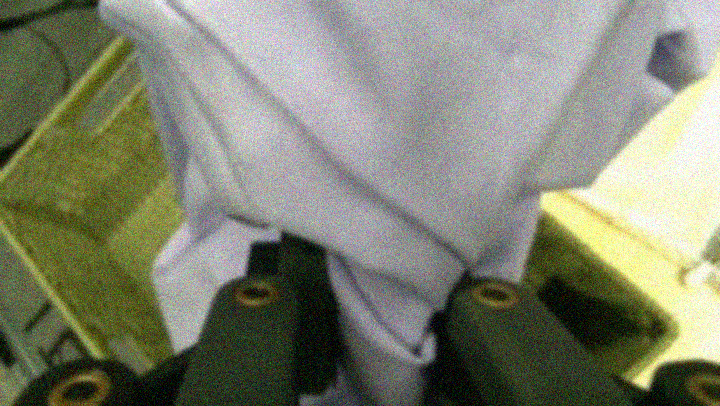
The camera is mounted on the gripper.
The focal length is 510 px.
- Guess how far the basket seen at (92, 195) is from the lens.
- About 45.9 cm.
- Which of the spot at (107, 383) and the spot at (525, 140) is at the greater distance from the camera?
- The spot at (525, 140).
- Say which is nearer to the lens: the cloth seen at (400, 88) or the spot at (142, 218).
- The cloth seen at (400, 88).
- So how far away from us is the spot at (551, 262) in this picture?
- About 34.2 cm.
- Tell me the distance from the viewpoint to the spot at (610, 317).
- About 32.6 cm.
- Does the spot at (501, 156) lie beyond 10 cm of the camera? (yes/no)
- No.
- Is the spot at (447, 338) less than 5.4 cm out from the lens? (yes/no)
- No.
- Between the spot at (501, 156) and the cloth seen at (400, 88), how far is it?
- About 1.9 cm.
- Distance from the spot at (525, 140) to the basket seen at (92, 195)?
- About 46.8 cm.
